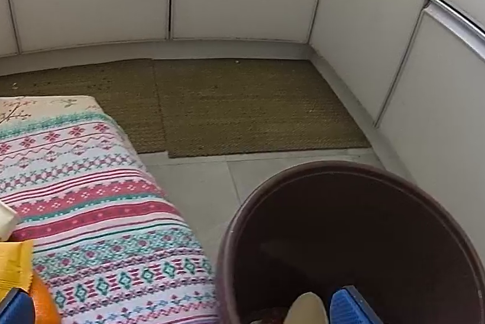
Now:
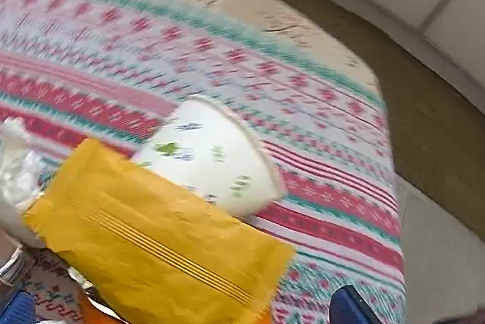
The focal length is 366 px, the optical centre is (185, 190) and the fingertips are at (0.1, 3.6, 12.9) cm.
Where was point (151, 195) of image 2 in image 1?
out of view
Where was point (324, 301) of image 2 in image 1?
[95, 265]
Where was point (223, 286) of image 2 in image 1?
out of view
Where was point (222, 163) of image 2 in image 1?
out of view
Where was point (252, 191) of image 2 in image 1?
out of view
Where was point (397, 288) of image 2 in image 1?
[166, 224]
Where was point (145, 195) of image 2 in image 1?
out of view
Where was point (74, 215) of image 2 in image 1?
out of view
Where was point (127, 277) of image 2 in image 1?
out of view
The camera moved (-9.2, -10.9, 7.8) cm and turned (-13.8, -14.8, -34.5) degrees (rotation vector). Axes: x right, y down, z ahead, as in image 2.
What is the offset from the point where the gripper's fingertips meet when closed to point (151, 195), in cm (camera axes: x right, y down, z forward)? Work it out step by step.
Match in image 1: out of view, so can't triangulate
Estimated depth ≈ 18.0 cm
Right of the camera = (x − centre x) × depth / focal length = (151 − 185) × 18.0 / 366 = -1.7 cm
Down from the camera = (y − centre y) × depth / focal length = (195 − 190) × 18.0 / 366 = 0.2 cm
From the fingertips = (right, down, depth) − fingertips = (-1.7, 0.2, 18.0) − (0.1, 3.6, 12.9) = (-1.8, -3.4, 5.1) cm
Between the fingers? no
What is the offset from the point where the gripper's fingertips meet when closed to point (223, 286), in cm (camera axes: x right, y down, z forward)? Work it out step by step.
Match in image 1: out of view, so can't triangulate
Estimated depth ≈ 17.4 cm
Right of the camera ≈ 1.9 cm
Down from the camera ≈ 4.7 cm
From the fingertips = (right, down, depth) − fingertips = (1.9, 4.7, 17.4) − (0.1, 3.6, 12.9) = (1.8, 1.1, 4.5) cm
Between the fingers? no
